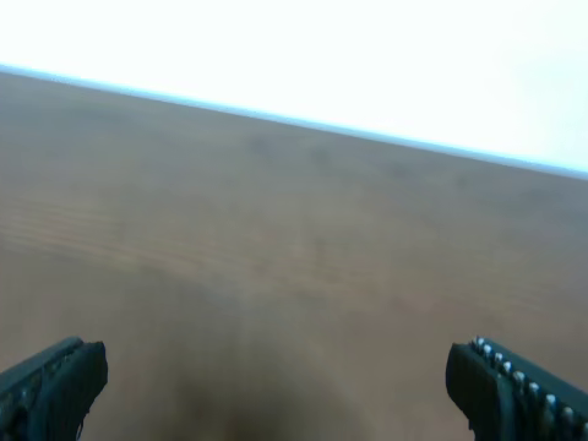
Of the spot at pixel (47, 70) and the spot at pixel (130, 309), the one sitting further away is the spot at pixel (47, 70).
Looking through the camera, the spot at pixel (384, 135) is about 61.9cm away.
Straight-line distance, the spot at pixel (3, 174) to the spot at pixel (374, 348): 39.1cm.
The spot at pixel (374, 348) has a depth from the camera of 31.3cm.
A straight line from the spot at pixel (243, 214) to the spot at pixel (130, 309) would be 15.1cm long.
